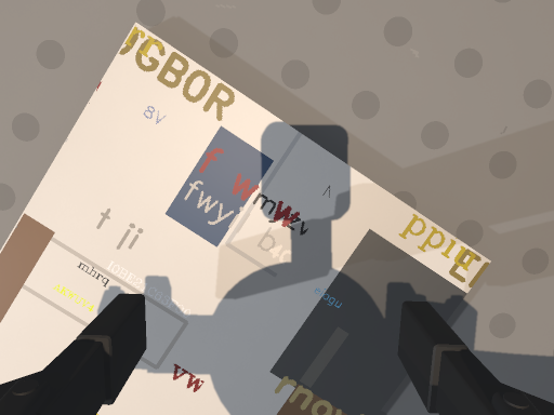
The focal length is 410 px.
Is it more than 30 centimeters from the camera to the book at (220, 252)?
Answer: no
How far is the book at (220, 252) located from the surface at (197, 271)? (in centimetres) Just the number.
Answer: 1.2
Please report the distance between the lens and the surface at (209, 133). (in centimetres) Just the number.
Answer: 15.3
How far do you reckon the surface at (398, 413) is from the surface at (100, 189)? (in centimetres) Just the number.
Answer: 15.5
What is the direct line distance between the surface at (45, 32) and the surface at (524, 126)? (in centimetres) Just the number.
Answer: 19.1
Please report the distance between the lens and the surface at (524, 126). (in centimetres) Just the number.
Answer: 16.4
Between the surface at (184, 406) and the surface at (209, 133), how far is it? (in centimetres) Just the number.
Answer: 10.9
